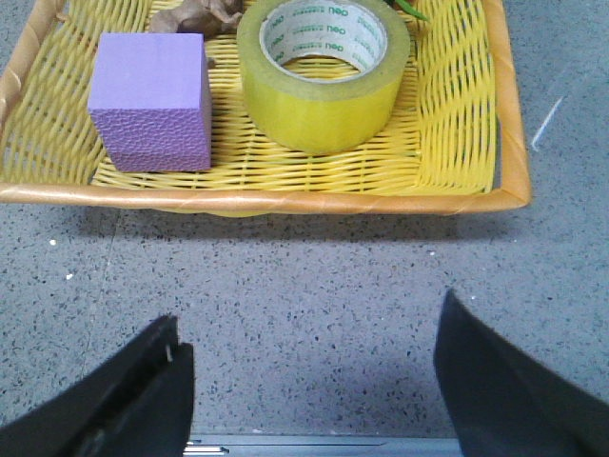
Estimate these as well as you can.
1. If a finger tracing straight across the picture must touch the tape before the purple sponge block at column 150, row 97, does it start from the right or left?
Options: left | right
right
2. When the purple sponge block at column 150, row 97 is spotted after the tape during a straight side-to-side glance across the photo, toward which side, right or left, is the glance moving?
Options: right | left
left
